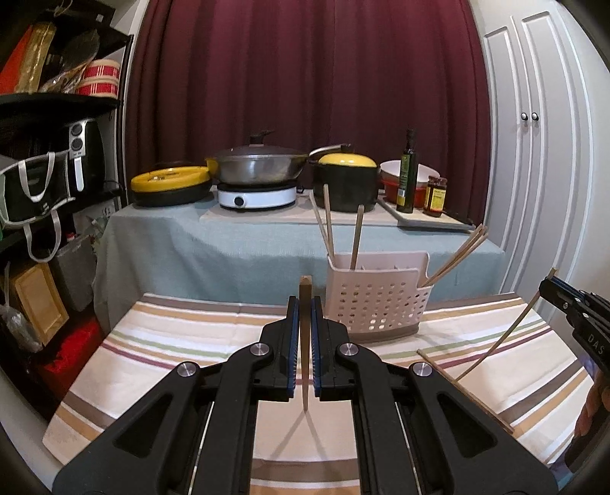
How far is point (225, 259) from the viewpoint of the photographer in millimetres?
568

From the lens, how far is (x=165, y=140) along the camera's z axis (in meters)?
0.895

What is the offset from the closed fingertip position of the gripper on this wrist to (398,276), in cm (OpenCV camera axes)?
(14.1, 1.1, 20.5)

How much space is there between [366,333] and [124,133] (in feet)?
3.931

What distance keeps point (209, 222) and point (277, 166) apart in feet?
0.799

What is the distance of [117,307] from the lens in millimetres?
558

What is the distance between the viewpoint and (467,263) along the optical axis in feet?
1.883

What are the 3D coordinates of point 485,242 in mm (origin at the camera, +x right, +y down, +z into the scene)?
(603, -11, 616)

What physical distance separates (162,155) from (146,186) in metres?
0.488

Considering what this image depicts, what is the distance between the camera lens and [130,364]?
278 mm

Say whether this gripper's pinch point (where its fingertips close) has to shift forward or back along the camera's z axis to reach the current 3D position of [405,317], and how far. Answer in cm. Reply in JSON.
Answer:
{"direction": "forward", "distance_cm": 24.7}

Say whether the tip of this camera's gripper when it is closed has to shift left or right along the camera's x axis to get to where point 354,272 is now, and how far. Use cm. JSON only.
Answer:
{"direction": "right", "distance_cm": 7.1}

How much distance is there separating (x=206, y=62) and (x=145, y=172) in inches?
23.75

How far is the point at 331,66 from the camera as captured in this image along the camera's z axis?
31.95 inches

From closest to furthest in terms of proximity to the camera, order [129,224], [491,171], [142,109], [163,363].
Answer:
[163,363]
[129,224]
[142,109]
[491,171]

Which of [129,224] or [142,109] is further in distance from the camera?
[142,109]

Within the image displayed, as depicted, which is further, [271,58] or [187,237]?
[271,58]

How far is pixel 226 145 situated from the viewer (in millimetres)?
971

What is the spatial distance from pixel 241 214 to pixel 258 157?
0.176 m

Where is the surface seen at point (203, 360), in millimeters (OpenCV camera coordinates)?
(-168, 188, 326)

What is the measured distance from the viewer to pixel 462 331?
38.4cm

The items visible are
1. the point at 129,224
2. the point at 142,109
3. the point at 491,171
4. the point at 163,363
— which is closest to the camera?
the point at 163,363

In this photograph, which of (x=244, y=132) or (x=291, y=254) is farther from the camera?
(x=244, y=132)

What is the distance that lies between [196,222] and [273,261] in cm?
24.7

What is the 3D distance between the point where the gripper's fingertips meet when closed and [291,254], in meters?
0.445

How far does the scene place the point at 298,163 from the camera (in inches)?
26.11

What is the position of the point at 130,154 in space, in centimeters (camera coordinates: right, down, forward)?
(-82.9, -43.8, 82.3)
